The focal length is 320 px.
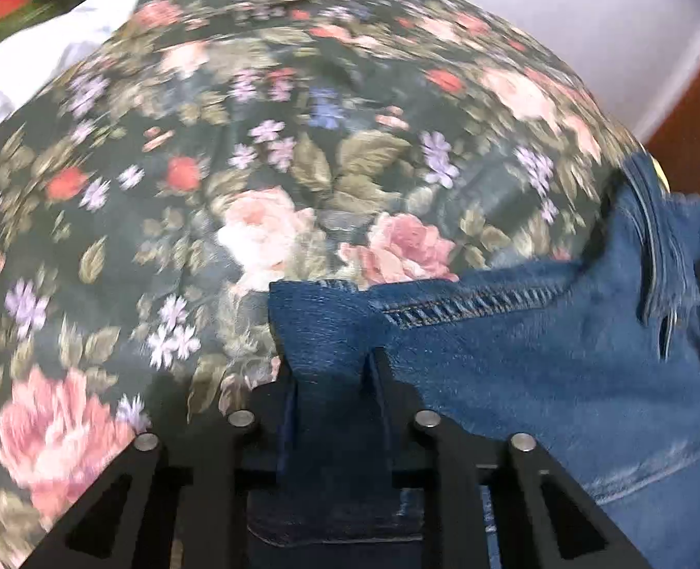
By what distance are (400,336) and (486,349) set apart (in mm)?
35

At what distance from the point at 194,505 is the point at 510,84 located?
0.24 m

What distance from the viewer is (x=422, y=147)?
0.15 metres

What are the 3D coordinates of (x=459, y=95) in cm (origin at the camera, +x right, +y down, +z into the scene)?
(6.3, -10.6, 14.9)

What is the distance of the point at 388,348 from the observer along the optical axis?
11.1 cm

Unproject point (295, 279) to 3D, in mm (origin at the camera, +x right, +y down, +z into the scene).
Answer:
(-23, -2, 135)

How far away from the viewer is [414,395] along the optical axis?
90 millimetres

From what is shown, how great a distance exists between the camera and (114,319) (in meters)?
0.10

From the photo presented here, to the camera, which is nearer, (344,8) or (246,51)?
(246,51)

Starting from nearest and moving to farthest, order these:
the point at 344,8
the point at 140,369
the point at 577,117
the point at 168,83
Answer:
the point at 140,369
the point at 168,83
the point at 577,117
the point at 344,8

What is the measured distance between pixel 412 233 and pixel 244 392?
10.2 centimetres

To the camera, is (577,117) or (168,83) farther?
(577,117)

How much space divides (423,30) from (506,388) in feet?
1.37

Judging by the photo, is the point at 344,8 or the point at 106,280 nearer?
the point at 106,280

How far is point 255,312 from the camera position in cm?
12.7

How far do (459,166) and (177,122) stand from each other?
148 millimetres

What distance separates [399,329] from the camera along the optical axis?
0.12 metres

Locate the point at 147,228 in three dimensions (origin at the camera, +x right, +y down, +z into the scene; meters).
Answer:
(-0.087, -0.024, 0.115)

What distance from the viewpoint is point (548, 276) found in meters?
0.13

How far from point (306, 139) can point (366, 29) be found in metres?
0.24

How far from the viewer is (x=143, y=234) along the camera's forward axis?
0.375ft

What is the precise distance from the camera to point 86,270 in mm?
99

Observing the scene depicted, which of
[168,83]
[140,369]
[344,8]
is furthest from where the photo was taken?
[344,8]
